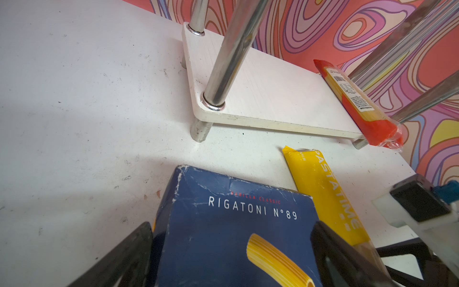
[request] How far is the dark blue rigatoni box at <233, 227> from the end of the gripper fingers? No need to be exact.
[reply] The gap is 1 in.
